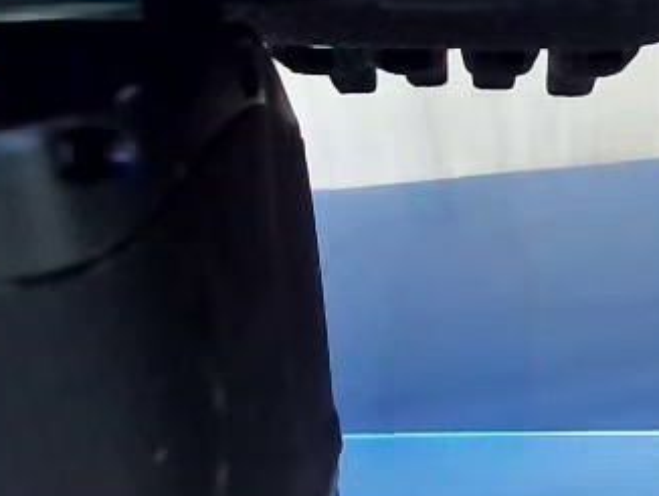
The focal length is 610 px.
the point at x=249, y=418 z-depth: 6 cm
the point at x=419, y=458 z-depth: 19 cm
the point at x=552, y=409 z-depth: 18 cm
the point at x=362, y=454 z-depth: 19 cm
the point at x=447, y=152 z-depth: 36 cm
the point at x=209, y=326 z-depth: 5 cm
